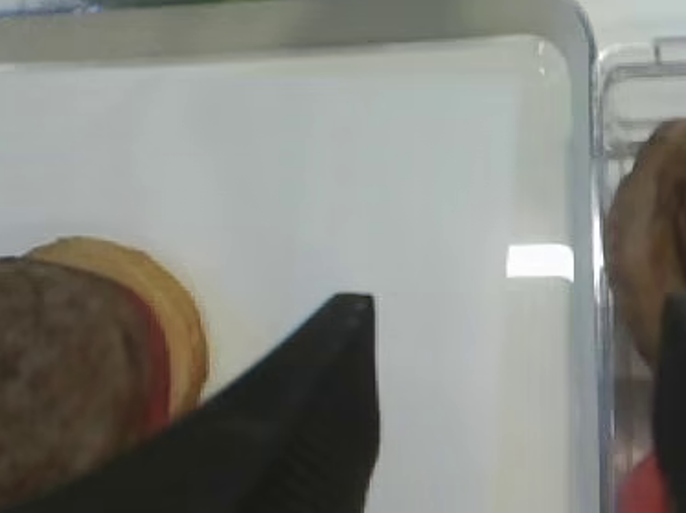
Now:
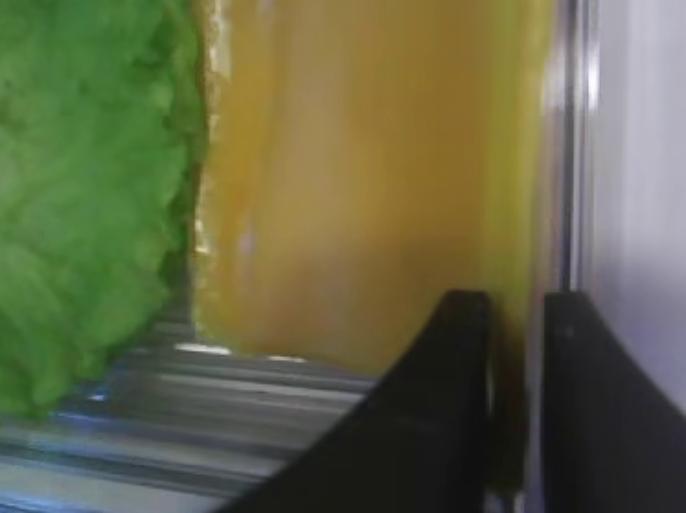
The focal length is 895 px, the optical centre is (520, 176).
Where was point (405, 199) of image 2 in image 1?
out of view
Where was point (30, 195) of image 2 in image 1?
out of view
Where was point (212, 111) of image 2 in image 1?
out of view
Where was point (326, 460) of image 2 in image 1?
on the gripper
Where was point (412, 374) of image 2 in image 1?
on the gripper
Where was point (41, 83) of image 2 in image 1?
out of view
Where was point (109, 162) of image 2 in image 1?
out of view
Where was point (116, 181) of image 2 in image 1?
out of view
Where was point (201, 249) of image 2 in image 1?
out of view
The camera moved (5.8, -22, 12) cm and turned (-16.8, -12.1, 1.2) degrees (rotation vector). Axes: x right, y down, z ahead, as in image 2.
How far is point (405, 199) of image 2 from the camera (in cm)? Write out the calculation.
Match in image 1: out of view, so can't triangulate
Depth by eye ≈ 15.1 cm
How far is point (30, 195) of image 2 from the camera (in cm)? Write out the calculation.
Match in image 1: out of view, so can't triangulate
Depth by eye ≈ 19.0 cm
